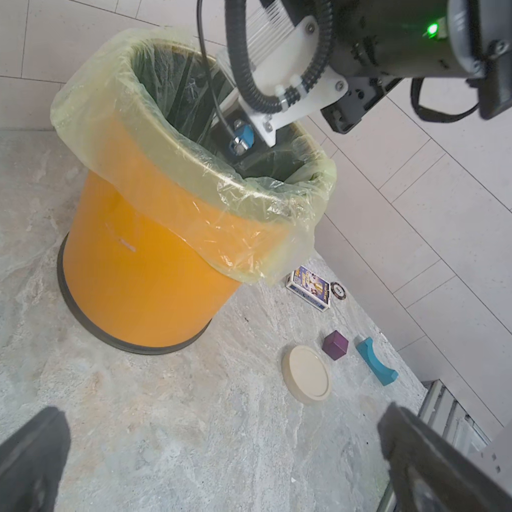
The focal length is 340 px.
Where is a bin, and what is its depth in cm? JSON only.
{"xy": [186, 227], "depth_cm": 27.7}
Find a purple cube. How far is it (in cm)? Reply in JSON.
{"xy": [336, 343], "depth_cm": 56.2}
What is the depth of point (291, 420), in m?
0.457
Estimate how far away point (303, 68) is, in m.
0.236
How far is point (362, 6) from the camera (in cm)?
19.8
